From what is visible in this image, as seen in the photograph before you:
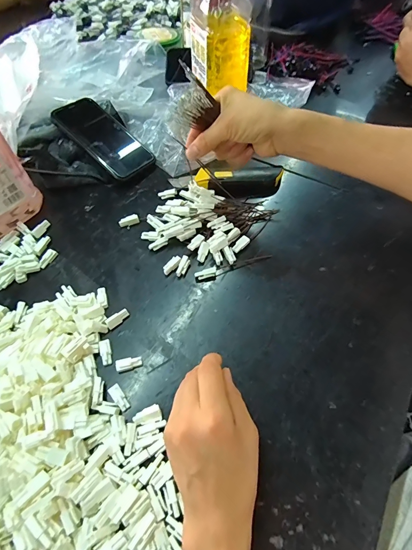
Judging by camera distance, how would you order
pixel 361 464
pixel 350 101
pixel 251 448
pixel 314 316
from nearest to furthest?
1. pixel 251 448
2. pixel 361 464
3. pixel 314 316
4. pixel 350 101

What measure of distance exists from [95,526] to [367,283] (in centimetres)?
34.8

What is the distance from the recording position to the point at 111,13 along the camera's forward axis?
79.2 cm

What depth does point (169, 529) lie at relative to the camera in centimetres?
26.2

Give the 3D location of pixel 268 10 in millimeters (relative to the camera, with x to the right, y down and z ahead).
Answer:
(125, -522, 624)

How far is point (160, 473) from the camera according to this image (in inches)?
11.03

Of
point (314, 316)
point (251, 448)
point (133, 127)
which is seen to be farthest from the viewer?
point (133, 127)

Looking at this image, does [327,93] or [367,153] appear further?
[327,93]

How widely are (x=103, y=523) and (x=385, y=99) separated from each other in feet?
2.420

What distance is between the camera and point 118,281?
391 millimetres

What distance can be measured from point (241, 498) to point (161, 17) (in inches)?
37.65

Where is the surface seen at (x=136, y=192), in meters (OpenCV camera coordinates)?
(-0.101, -0.122, 0.478)

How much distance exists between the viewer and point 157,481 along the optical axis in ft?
0.909

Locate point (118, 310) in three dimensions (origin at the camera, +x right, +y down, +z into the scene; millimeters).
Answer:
(-98, 40, 371)

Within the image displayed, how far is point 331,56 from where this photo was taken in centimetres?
64.7

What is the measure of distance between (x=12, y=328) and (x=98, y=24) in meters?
0.785

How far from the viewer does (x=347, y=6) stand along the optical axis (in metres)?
0.629

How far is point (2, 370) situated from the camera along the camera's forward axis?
0.313 meters

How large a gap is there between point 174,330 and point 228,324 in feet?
0.192

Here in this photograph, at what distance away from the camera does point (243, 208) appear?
1.439 ft

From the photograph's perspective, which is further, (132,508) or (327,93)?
(327,93)

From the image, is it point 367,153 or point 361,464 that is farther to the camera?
point 367,153

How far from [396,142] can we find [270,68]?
0.427 meters
